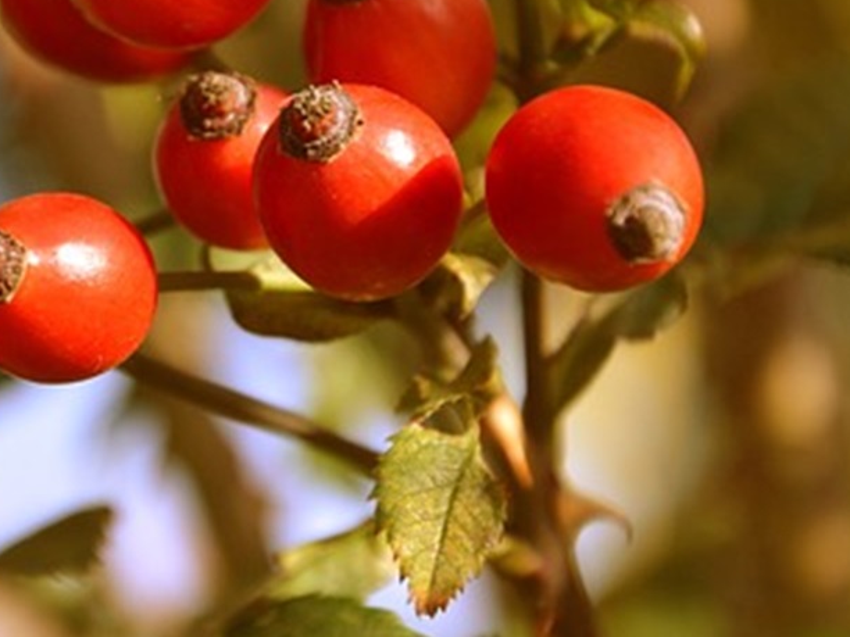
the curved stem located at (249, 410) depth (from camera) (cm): 23
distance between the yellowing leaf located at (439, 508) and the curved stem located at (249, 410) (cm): 3
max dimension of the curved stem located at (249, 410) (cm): 2
